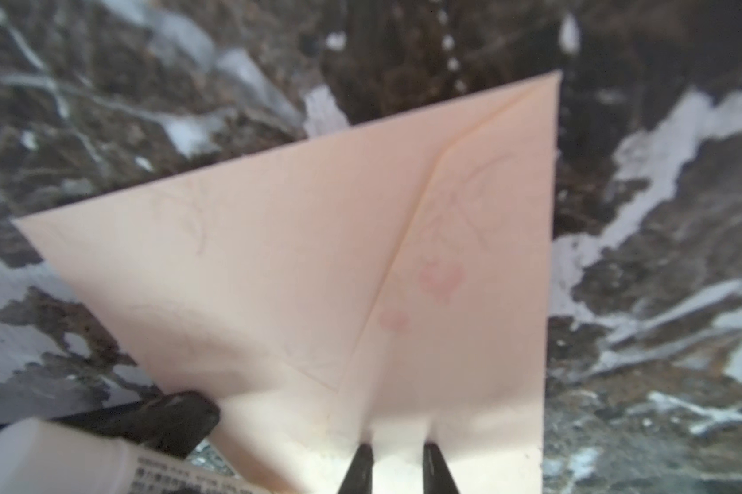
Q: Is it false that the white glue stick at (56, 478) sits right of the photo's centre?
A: yes
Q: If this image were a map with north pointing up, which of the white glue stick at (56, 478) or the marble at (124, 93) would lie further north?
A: the marble
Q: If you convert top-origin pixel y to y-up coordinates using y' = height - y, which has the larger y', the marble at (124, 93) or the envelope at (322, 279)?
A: the marble
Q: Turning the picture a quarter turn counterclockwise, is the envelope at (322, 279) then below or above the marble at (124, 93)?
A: above
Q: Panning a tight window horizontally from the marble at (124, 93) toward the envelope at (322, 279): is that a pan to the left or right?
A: right
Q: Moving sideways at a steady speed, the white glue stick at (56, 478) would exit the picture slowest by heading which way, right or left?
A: right
